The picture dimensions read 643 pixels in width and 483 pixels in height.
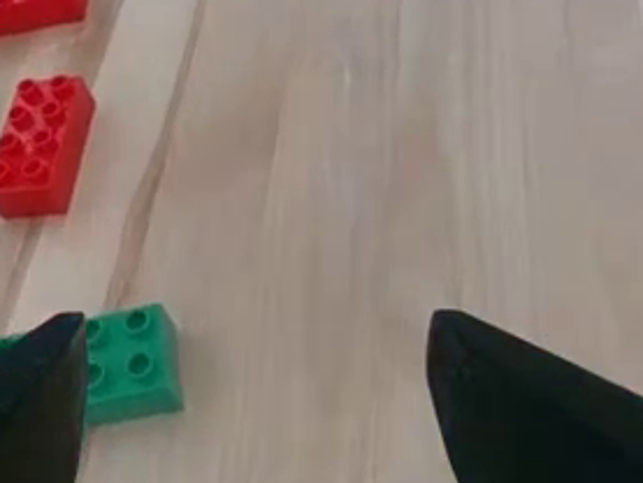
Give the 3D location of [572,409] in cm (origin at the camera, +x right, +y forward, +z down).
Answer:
(2.4, 7.9, 1.6)

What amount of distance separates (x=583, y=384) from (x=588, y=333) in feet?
0.562

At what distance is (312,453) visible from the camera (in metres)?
0.236

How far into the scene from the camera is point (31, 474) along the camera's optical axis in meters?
0.076

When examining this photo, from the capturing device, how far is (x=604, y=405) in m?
0.081

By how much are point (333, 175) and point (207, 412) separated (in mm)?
103

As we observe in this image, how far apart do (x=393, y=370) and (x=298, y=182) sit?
8.4cm

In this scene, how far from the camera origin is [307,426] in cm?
24.0

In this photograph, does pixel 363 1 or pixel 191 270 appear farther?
pixel 363 1

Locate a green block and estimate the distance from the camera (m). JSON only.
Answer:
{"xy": [121, 361], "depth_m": 0.240}

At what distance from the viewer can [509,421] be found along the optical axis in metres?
0.089

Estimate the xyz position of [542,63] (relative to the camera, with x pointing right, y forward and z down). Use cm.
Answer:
(8.4, 31.2, -7.0)

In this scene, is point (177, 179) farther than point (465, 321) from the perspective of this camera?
Yes

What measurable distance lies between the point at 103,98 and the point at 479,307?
0.191 metres

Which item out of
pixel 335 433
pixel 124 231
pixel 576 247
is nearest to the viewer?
pixel 335 433

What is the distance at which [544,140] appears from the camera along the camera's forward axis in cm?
29.1

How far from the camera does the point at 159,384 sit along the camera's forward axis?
23.4cm

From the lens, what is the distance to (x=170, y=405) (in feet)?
0.797
